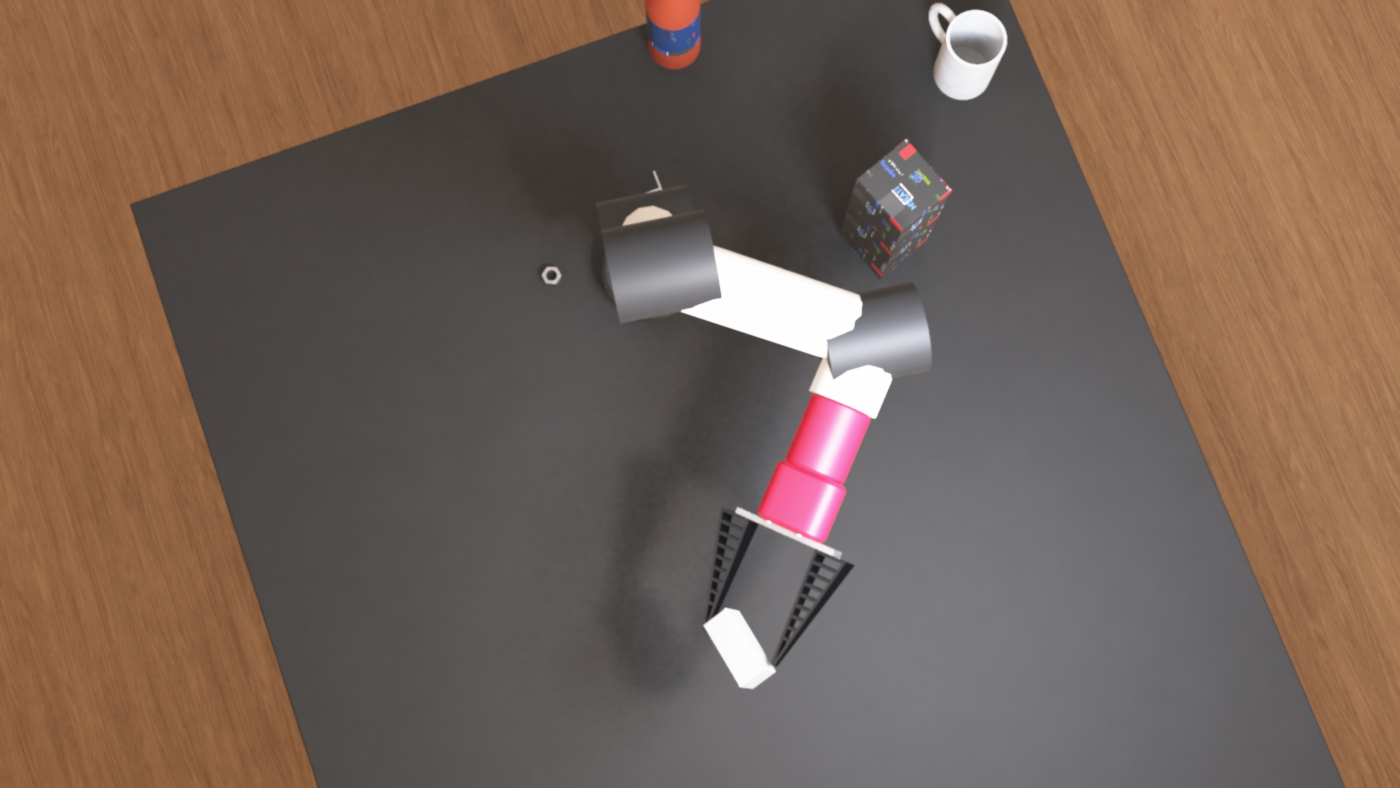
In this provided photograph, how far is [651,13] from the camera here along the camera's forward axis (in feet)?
5.801

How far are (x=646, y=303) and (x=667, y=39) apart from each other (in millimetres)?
472

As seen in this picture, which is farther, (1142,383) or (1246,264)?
(1246,264)

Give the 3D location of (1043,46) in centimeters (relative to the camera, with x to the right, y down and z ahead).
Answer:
(60.5, -61.2, 289.9)

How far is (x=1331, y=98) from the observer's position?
288.3 centimetres

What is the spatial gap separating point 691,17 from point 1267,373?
1462 millimetres

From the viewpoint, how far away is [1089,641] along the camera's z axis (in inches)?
70.42

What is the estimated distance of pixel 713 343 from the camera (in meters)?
1.846

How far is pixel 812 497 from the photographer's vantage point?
152.8 cm

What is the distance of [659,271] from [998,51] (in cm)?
60.0

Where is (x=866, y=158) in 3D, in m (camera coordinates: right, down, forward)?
(0.191, -0.269, 1.883)

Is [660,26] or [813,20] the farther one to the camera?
[813,20]

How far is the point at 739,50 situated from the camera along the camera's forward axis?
1.905 meters

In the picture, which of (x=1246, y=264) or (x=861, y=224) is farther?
(x=1246, y=264)

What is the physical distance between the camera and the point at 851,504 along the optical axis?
1.815 meters

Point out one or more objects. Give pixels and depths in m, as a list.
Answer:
- block (739, 648): 1.529 m
- box (893, 209): 1.655 m

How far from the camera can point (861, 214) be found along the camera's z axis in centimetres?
173.6

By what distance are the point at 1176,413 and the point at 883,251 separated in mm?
383
